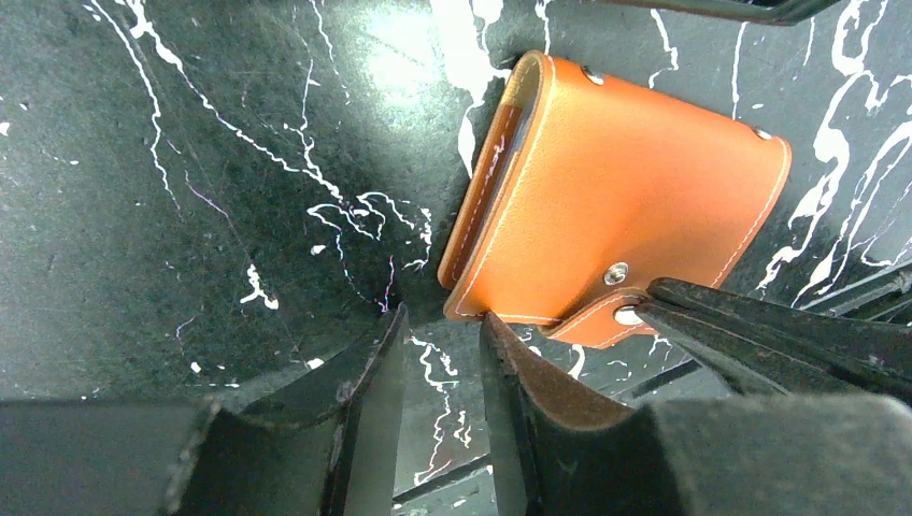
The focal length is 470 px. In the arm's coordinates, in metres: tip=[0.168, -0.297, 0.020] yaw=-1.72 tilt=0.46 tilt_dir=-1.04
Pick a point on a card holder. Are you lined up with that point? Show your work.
Card holder: pixel (629, 177)
Where the gripper would land: (434, 308)
Error right in the image ≈ 0.051 m
Error up in the image ≈ 0.047 m
Image right, in the arm's axes = (cos(yaw), sin(yaw)) = (cos(-1.72), sin(-1.72)) = (-0.149, -0.989)
Image up, in the arm's axes = (-sin(yaw), cos(yaw)) = (0.989, -0.149)
Move = error right × image right + error up × image up = 0.051 × (-0.149, -0.989) + 0.047 × (0.989, -0.149) = (0.039, -0.057) m
New position = tip + move = (0.168, -0.297) + (0.039, -0.057) = (0.207, -0.354) m
Length of the move = √(0.039² + (-0.057)²) = 0.069 m
Lined up (within 0.02 m)? 0.069 ≥ 0.02, so no
